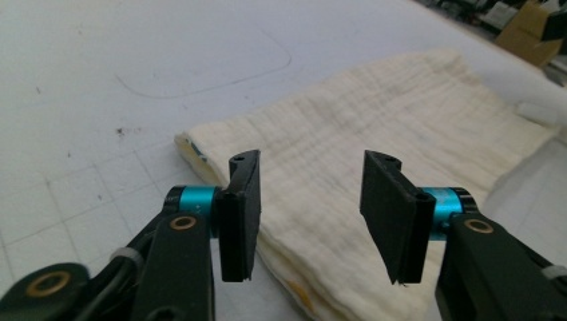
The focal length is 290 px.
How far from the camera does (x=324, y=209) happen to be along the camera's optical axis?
0.16 metres

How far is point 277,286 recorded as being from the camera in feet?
0.42

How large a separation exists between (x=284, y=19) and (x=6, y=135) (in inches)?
10.35

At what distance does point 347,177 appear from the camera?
0.591 ft

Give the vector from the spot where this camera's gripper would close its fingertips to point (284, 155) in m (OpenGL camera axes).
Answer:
(-0.009, 0.010, -0.066)

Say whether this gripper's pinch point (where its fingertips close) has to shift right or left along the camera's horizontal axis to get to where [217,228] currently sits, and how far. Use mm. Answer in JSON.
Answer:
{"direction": "left", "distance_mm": 27}

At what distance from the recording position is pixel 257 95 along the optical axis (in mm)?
214

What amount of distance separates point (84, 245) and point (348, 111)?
18.6 centimetres

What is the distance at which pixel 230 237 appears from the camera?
74 millimetres

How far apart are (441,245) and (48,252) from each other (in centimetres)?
18.9

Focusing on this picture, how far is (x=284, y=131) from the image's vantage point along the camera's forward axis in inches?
7.66

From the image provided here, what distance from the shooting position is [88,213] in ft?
0.42

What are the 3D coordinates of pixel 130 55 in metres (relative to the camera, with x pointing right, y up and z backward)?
(-0.113, 0.077, -0.212)

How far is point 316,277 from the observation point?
0.437 feet

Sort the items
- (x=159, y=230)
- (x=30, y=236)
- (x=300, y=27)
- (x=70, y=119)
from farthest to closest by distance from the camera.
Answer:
(x=300, y=27), (x=70, y=119), (x=30, y=236), (x=159, y=230)

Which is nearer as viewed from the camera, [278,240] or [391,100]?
[278,240]

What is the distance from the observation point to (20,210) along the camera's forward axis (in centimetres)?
12.3

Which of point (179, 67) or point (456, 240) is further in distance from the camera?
point (179, 67)

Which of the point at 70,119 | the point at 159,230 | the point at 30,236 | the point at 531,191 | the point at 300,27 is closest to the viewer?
the point at 159,230

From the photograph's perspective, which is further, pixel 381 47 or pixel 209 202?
pixel 381 47

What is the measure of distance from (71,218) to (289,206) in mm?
100

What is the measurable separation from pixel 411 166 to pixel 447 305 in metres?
0.15

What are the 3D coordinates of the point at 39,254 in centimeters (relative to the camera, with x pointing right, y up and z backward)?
(-9.6, -3.7, -11.3)

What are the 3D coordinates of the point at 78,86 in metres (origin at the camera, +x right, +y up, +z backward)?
(-0.128, 0.046, -0.179)

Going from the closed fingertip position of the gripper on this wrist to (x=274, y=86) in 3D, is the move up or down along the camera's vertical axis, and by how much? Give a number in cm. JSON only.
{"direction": "up", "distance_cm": 6.6}

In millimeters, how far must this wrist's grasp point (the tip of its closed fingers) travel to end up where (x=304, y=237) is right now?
45

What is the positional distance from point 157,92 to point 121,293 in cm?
16.1
